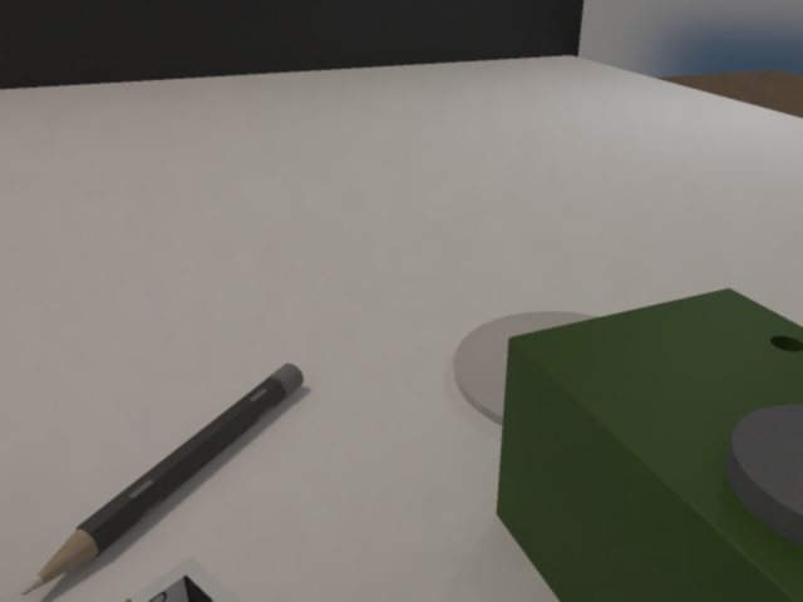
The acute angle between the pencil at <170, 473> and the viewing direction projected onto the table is 29°.
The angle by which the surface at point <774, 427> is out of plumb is 90°.
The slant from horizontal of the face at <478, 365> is 0°.
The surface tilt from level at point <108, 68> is 90°.
